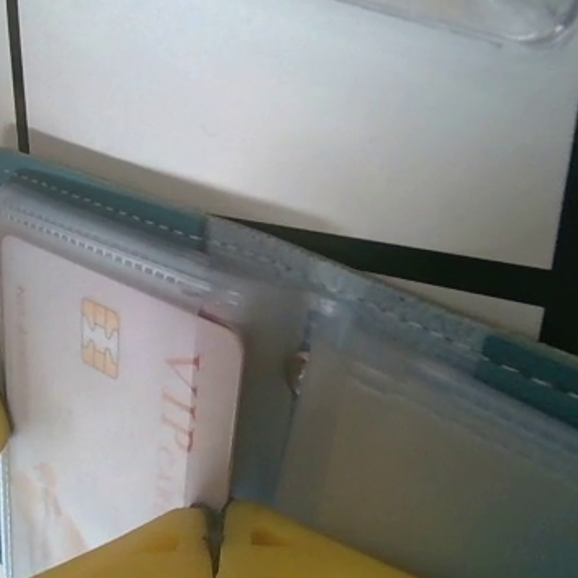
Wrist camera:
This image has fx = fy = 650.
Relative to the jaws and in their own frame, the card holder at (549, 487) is 35 mm right, 25 mm up and 16 mm back.
